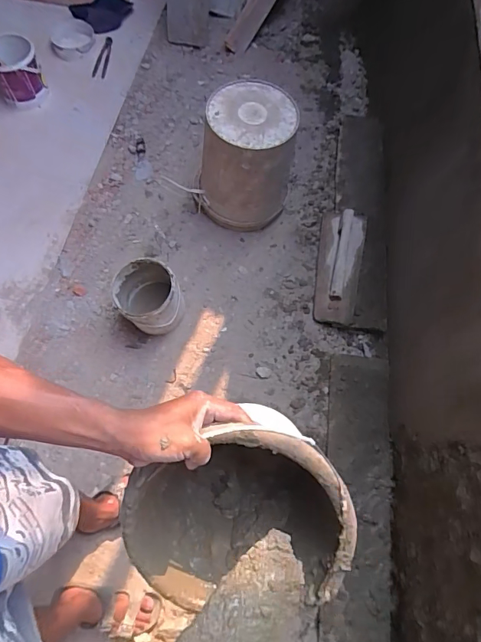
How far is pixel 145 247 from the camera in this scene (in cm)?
142.7

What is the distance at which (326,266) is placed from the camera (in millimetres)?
1369

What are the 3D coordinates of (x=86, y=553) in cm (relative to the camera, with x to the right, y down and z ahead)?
(-38.8, 58.5, 108.9)

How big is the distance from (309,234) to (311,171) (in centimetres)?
27.2

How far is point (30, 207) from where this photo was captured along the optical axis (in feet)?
5.045

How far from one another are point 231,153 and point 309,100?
23.66 inches

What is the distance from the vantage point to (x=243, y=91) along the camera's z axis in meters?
1.188

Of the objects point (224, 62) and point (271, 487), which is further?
point (224, 62)

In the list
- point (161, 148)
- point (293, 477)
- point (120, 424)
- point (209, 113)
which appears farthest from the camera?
point (161, 148)

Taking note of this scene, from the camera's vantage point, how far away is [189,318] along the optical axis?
1.338 metres

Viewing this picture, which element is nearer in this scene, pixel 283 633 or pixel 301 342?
pixel 283 633

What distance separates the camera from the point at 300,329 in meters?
1.320

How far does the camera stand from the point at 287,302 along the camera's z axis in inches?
52.96

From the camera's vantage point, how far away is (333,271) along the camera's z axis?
1.294 meters

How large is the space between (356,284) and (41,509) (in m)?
1.034

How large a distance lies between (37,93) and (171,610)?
165.8 centimetres

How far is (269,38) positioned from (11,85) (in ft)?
3.080

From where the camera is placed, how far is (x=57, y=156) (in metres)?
1.534

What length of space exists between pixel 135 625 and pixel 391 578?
0.637 m

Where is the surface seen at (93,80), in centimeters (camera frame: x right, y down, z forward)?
(-55.0, -89.9, 161.7)

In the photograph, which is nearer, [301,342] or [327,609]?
[327,609]

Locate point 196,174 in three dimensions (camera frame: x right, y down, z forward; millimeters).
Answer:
(-146, -487, 1438)

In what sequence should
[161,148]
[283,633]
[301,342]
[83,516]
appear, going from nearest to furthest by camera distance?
[283,633], [83,516], [301,342], [161,148]
